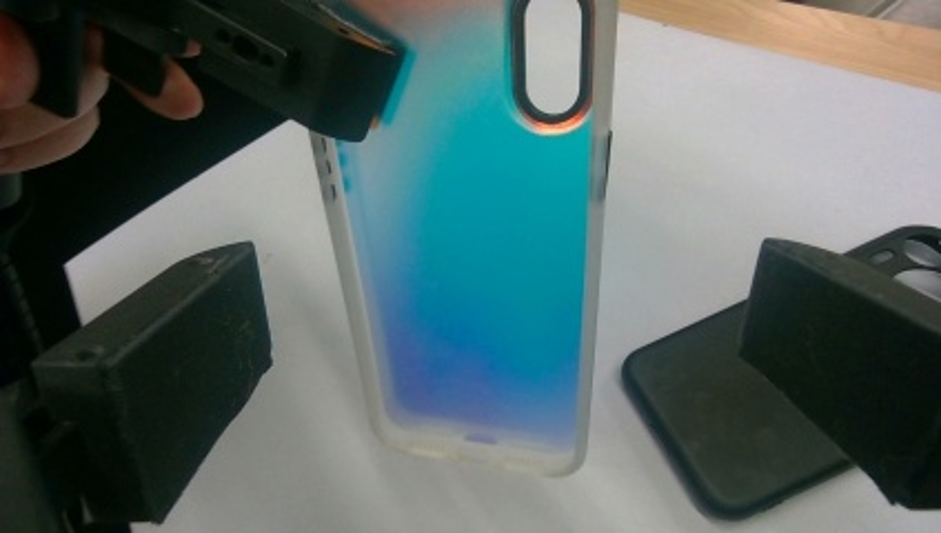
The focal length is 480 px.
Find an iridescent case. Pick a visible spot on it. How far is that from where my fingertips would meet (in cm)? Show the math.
Where the fingertips would meet: at (507, 294), depth ≈ 11.2 cm
Iridescent case: at (464, 192), depth ≈ 12.3 cm
Ahead = object depth - fingertip depth = 12.3 - 11.2 = 1.1 cm
Right of the fingertips ≈ -1.0 cm
Down from the fingertips ≈ -2.5 cm
Total distance = sqrt(ahead^2 + right^2 + down^2) = sqrt(1.1^2 + (-1.0)^2 + (-2.5)^2) = 2.9 cm
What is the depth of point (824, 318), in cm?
7.3
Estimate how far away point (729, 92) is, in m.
0.33
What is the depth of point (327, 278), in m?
0.32
